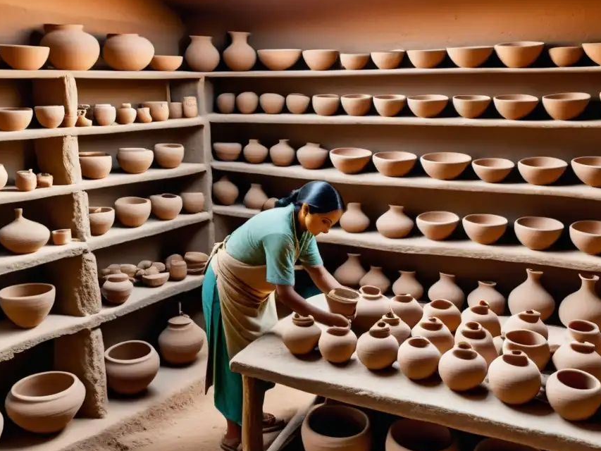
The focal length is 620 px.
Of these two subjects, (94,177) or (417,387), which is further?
(94,177)

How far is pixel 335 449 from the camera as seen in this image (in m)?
3.02

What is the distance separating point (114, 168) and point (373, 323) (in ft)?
7.30

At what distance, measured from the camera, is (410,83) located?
13.9 feet

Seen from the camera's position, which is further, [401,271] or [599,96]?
[401,271]

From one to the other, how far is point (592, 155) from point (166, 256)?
3085 millimetres

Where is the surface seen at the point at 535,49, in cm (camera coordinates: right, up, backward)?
(136, 102, -361)

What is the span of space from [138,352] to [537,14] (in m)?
3.32

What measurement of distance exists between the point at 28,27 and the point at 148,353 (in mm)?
2118

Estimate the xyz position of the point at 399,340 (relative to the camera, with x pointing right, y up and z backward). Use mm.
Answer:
(488, -566, -3043)

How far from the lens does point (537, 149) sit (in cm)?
392

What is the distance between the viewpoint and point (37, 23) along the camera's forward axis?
3.77 m

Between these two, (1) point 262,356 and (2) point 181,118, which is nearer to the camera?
(1) point 262,356

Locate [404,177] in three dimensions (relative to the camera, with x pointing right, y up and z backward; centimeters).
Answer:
(68, 32, -410)

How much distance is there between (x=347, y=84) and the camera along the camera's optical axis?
4476mm

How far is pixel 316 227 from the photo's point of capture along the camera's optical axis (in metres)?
3.06

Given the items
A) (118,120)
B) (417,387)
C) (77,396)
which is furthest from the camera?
(118,120)

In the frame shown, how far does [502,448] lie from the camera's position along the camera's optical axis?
2999 millimetres

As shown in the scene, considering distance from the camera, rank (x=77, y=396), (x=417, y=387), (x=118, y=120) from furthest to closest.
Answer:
(x=118, y=120) > (x=77, y=396) > (x=417, y=387)

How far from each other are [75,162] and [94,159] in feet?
0.68

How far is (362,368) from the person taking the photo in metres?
2.94

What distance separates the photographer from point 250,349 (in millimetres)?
3150

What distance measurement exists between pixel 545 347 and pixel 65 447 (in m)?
2.59
